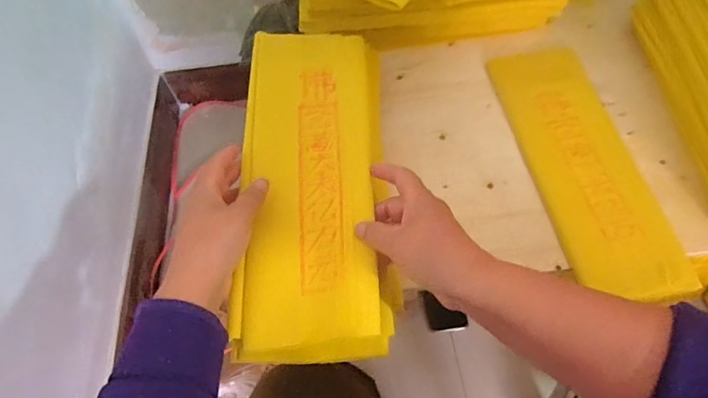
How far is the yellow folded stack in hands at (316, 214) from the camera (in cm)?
41.5
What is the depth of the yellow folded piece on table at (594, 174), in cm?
51.6
